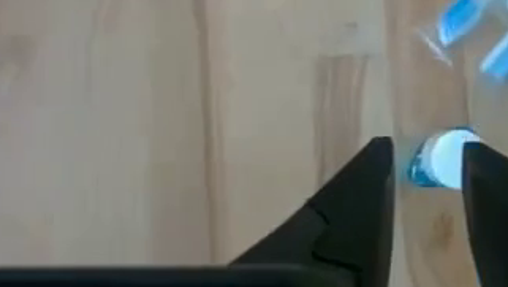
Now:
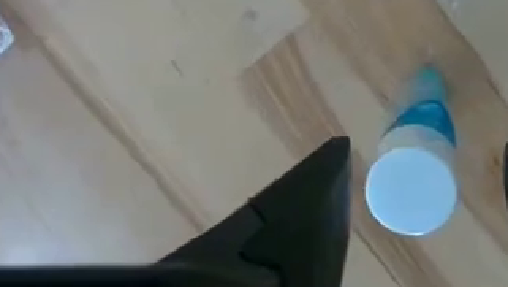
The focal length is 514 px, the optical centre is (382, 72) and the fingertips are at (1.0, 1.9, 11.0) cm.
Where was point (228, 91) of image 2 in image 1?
[303, 63]
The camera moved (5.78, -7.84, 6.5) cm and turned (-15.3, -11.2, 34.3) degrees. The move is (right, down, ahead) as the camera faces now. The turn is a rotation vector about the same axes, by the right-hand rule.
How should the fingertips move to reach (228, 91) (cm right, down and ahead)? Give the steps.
Match in image 1: (303, 63)
Lens distortion: small
With the camera's turn undone = (303, 63) rotated by (15.3, 11.2, -34.3) degrees = (366, -51)
Disparity in y = -51 - 91 = -142 px
Pixels from centre = -51 - 72 = -123 px
Depth = (focal length * move down - pixels from centre * move ahead) / disparity = (514 * (-7.84) - (-123) * 6.5) / (-142) = (-4029.76 - (-799.5)) / (-142) = -3230.26 / (-142) = 22.7 cm
Right of the camera = (x - centre x) * depth / focal length = (228 - 382) * 22.7 / 514 = -6.8 cm
Down from the camera = (y - centre y) * depth / focal length = (91 - 72) * 22.7 / 514 = 0.8 cm
From the fingertips = (right, down, depth) - fingertips = (-6.8, 0.8, 22.7) - (1.0, 1.9, 11.0) = (-7.8, -1.1, 11.7) cm
Between the fingers? no
